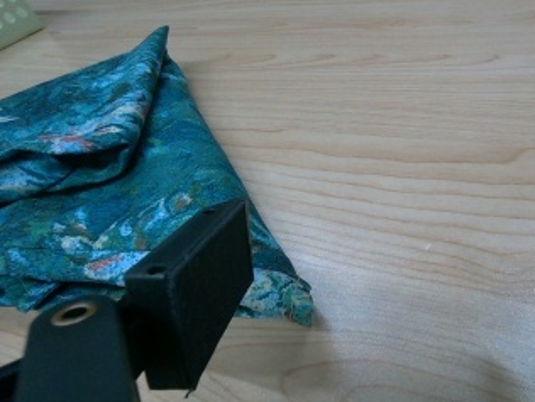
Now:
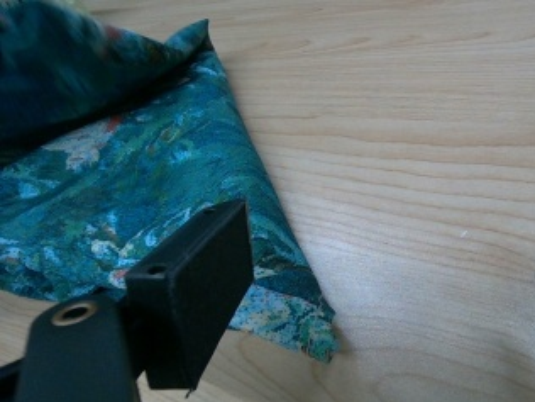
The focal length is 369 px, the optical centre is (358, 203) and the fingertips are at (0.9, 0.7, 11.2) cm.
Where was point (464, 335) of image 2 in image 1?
[430, 344]
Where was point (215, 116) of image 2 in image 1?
[181, 116]
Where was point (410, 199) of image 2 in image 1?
[376, 213]
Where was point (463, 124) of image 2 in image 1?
[425, 141]
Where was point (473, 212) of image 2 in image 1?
[436, 226]
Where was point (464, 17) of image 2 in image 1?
[425, 40]
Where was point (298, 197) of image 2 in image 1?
[265, 211]
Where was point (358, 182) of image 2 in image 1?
[324, 196]
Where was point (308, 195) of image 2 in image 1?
[275, 209]
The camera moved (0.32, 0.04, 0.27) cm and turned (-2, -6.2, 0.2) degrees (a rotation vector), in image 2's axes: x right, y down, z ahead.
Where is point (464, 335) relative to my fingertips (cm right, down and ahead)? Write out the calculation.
Match in image 1: (430, 344)
Lens distortion: small
Corrected for the turn = (430, 344) rotated by (2, 6.2, -0.2) degrees = (472, 333)
Disparity in x = 472 - 464 = 8 px, too small to triangulate
Depth by eye ≈ 11.8 cm
Right of the camera = (x - centre x) * depth / focal length = (464 - 358) * 11.8 / 369 = 3.4 cm
Down from the camera = (y - centre y) * depth / focal length = (335 - 203) * 11.8 / 369 = 4.2 cm
Offset = (right, down, depth) - fingertips = (3.4, 4.2, 11.8) - (0.9, 0.7, 11.2) = (2.5, 3.5, 0.6) cm
Between the fingers? no
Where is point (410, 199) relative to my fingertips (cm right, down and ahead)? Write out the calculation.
Match in image 1: (376, 213)
Lens distortion: small
Corrected for the turn = (376, 213) rotated by (2, 6.2, -0.2) degrees = (416, 200)
Disparity in x = 416 - 410 = 6 px, too small to triangulate
Depth by eye ≈ 16.0 cm
Right of the camera = (x - centre x) * depth / focal length = (410 - 358) * 16.0 / 369 = 2.3 cm
Down from the camera = (y - centre y) * depth / focal length = (199 - 203) * 16.0 / 369 = -0.2 cm
Offset = (right, down, depth) - fingertips = (2.3, -0.2, 16.0) - (0.9, 0.7, 11.2) = (1.4, -0.9, 4.8) cm
Between the fingers? no
